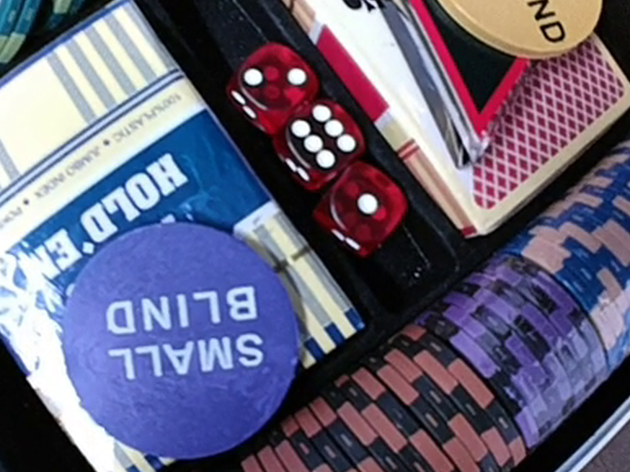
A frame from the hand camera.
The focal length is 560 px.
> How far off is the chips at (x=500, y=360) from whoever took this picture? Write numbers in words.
Ten centimetres.
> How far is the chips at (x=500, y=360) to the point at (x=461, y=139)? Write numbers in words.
Five centimetres.
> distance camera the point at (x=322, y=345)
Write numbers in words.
Eleven centimetres.
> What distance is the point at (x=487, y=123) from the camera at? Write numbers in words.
Eleven centimetres.
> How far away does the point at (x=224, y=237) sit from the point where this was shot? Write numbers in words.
Eleven centimetres.
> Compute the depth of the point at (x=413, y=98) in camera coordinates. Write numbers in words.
Twelve centimetres.
